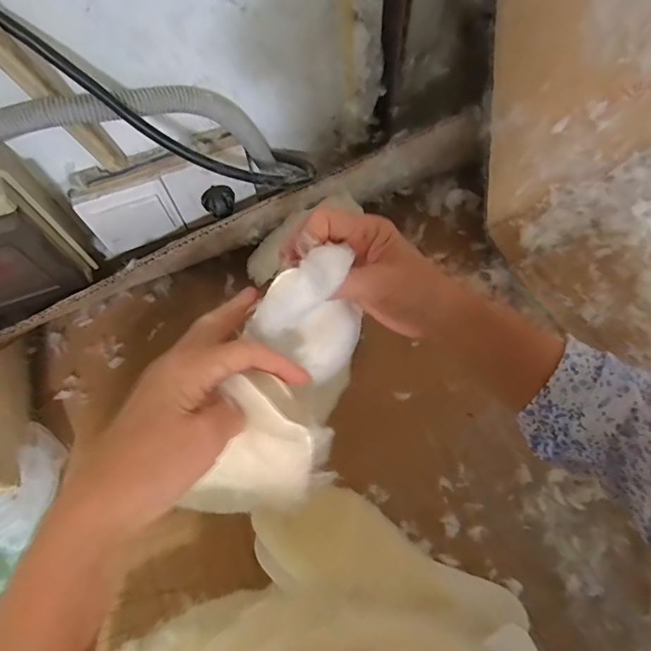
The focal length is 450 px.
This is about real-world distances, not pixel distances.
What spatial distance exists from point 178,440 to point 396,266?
16.6cm

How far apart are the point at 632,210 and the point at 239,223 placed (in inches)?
16.98

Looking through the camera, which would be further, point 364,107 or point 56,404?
point 56,404

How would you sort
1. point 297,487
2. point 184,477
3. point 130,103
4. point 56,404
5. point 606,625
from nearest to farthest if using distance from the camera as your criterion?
point 184,477, point 297,487, point 130,103, point 606,625, point 56,404

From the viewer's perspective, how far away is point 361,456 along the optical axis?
1.548 ft

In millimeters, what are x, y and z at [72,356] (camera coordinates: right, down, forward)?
(-313, 38, 562)

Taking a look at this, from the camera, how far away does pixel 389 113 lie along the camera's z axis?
48.1 centimetres

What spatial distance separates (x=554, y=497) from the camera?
0.44m

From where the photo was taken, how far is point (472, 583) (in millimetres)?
410

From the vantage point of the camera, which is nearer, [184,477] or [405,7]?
[184,477]

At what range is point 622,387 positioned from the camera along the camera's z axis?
301 millimetres

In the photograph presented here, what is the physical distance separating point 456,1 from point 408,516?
484 millimetres

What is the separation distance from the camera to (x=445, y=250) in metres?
0.58

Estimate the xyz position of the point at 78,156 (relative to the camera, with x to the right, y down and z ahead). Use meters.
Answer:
(-0.236, -0.162, 0.435)

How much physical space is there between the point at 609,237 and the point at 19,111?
22.37 inches

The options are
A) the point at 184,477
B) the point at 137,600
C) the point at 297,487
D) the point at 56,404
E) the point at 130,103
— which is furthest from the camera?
the point at 56,404

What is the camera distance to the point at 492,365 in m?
0.33

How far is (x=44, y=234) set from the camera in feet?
1.34

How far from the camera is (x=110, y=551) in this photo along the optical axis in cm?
19.9

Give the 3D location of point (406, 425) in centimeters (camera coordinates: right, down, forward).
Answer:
(8.7, 10.7, 48.7)

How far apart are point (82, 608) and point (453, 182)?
58.2 centimetres

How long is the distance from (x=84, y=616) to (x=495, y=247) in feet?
1.69

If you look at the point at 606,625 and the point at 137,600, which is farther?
the point at 137,600
